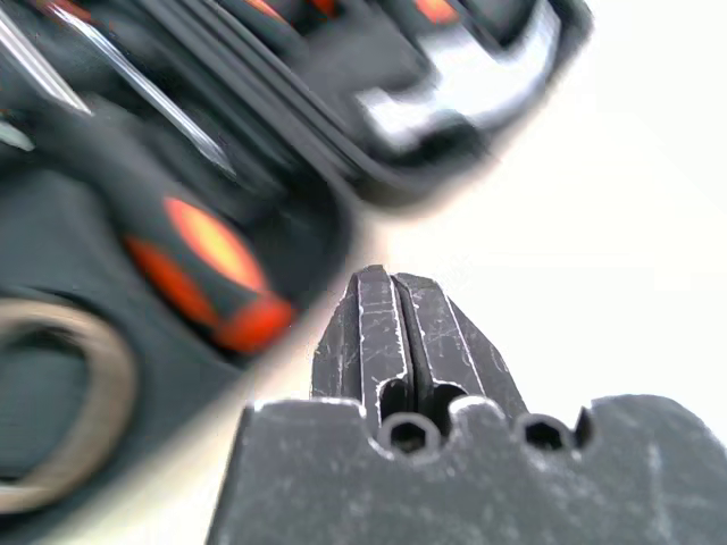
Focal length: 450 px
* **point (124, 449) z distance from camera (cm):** 13.1
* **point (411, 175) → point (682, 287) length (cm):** 12.4
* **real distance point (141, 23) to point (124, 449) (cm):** 14.0
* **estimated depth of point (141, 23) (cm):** 15.5
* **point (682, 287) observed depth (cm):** 18.7
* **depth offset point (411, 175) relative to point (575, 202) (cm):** -2.5
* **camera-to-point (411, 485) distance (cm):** 4.4
